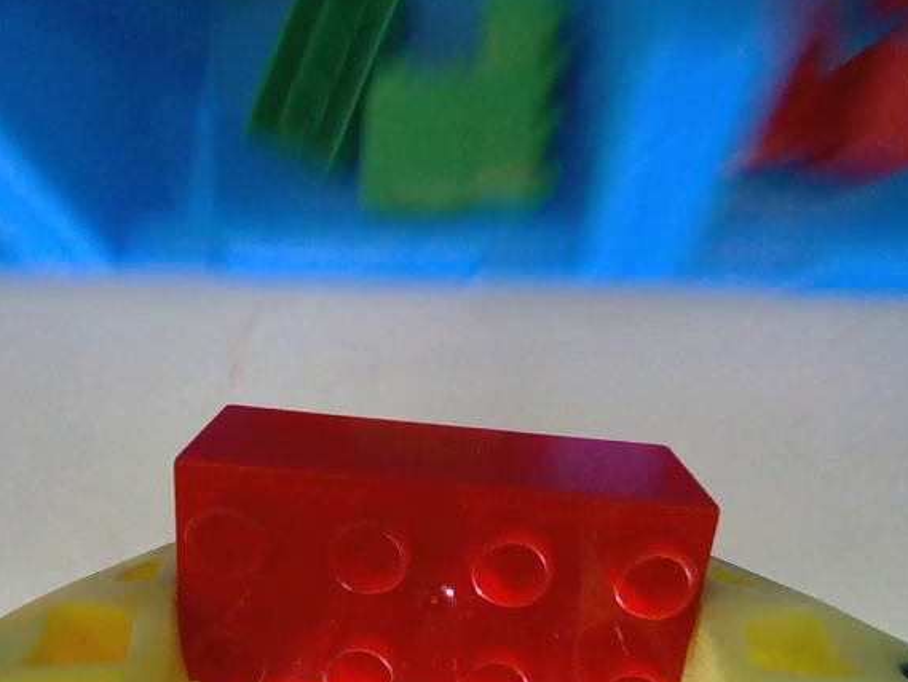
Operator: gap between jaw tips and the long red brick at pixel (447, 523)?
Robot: roughly 0.029 metres
